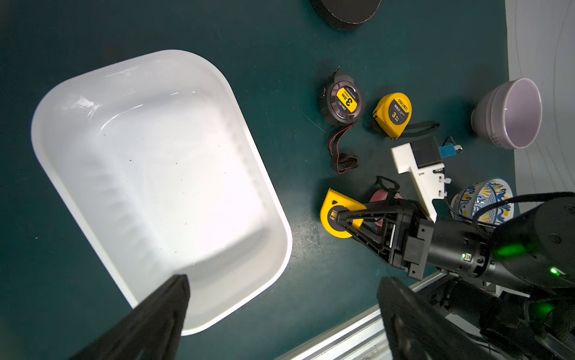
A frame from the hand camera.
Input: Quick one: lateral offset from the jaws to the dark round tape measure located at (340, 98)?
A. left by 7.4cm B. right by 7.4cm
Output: B.
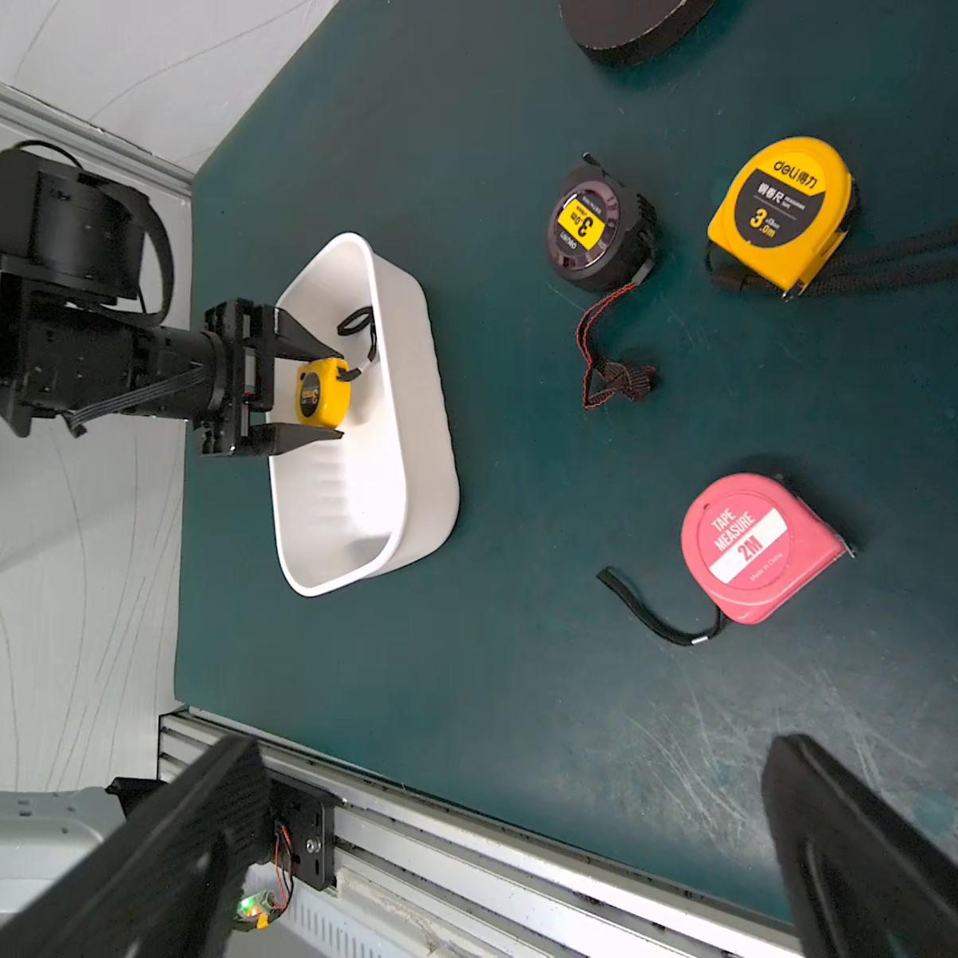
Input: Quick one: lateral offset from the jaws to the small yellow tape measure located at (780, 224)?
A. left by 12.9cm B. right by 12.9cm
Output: B.
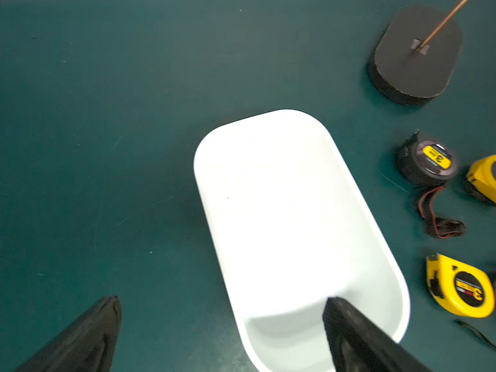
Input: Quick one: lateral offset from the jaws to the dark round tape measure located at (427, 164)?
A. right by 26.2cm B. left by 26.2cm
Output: A.
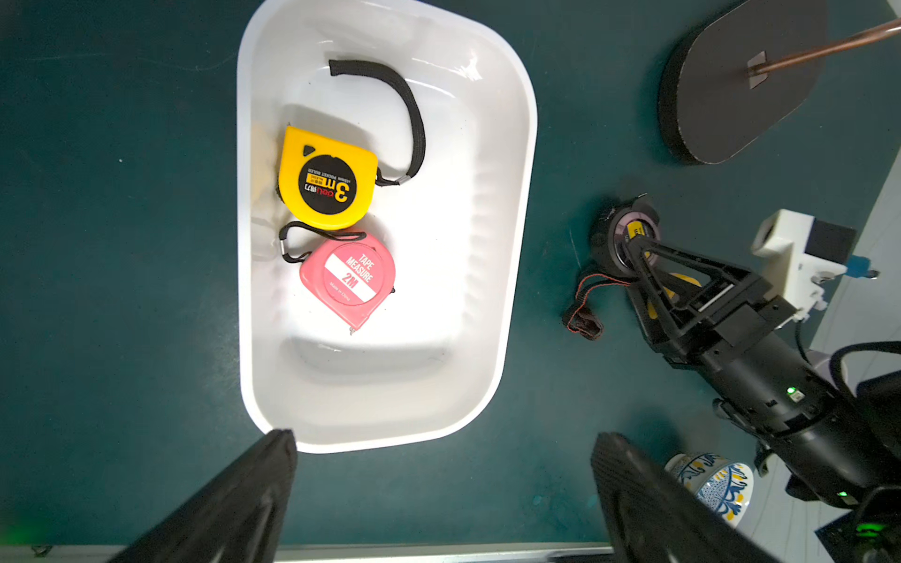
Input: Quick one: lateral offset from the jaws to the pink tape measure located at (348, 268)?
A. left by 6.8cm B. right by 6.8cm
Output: A.
